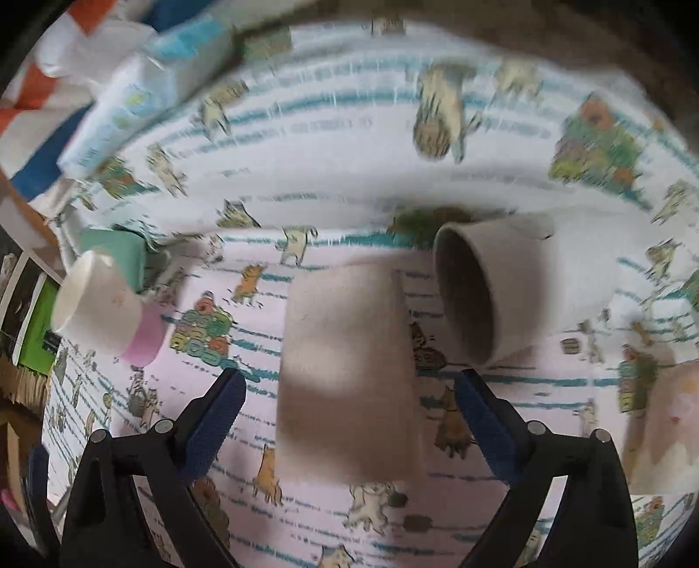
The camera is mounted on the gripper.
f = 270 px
Which one is farther, camera-wise: pixel [341, 434] or pixel [259, 157]? Answer: Pixel [259, 157].
pixel [261, 299] further from lens than the beige paper cup at [345, 372] Answer: Yes.
What distance separates pixel [191, 413] from the camera? Measure in millimetres. Answer: 73 mm.
